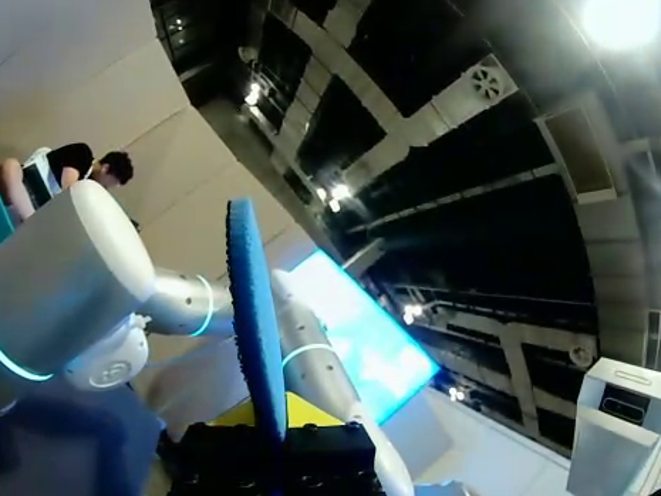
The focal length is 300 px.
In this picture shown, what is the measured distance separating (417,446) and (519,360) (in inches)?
170.33

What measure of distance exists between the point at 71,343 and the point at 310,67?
5.775 meters

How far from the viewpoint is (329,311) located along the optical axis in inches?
65.80

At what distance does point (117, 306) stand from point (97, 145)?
2635 millimetres

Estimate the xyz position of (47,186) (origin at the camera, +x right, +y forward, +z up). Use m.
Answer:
(-1.328, 0.947, 0.351)

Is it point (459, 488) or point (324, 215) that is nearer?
point (459, 488)

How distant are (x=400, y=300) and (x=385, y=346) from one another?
6017mm

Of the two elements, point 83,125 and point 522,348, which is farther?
point 522,348

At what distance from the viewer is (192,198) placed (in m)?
2.183

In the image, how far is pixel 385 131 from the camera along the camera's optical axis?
15.402 feet

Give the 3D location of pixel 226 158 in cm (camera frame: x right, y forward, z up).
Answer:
(-84.5, 235.0, 77.2)

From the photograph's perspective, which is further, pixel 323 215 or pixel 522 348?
pixel 323 215

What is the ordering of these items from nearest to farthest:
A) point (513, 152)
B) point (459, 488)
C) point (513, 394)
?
1. point (459, 488)
2. point (513, 152)
3. point (513, 394)

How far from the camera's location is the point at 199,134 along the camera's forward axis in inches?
92.08

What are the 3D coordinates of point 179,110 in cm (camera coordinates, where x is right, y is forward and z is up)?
(-132.0, 232.0, 132.1)

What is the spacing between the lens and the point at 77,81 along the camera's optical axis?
4.496 ft

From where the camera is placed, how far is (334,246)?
741.9 cm

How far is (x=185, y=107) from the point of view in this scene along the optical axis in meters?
2.352

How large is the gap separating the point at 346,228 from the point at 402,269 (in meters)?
1.708

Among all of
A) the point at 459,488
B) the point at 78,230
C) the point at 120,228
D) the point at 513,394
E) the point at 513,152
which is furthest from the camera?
the point at 513,394

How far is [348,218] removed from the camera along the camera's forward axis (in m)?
7.019

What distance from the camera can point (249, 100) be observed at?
6.583 m

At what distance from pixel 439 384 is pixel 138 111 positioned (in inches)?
321.95
